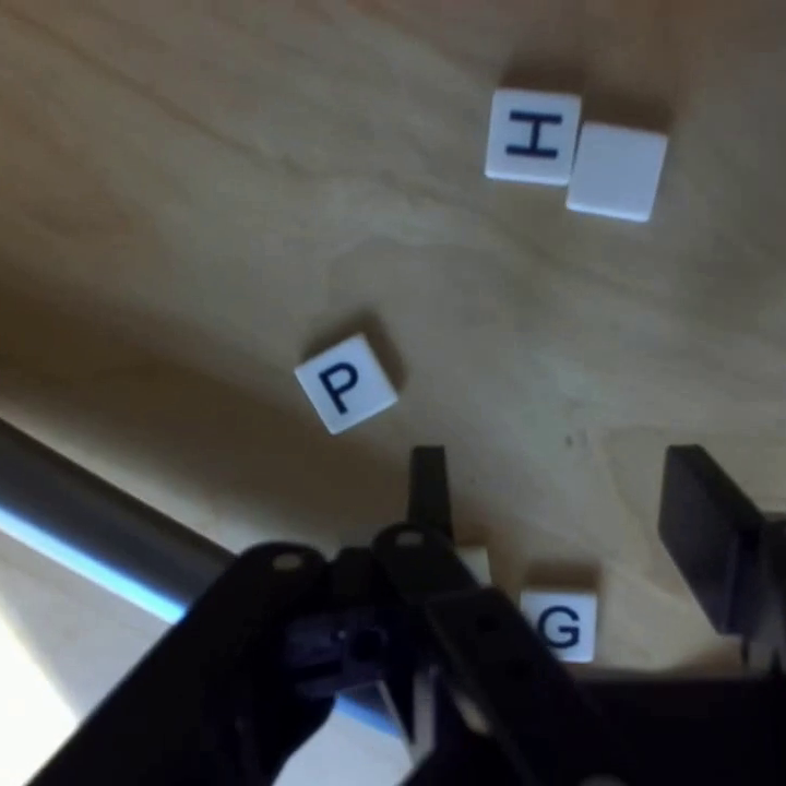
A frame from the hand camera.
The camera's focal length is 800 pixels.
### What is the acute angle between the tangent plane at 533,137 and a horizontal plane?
2°

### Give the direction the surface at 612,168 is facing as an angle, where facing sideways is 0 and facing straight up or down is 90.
88°

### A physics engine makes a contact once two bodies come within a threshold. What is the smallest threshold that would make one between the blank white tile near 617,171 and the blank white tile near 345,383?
5 centimeters

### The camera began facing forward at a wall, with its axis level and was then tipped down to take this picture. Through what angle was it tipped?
75°

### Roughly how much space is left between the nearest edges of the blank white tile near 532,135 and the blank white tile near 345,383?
5 centimeters

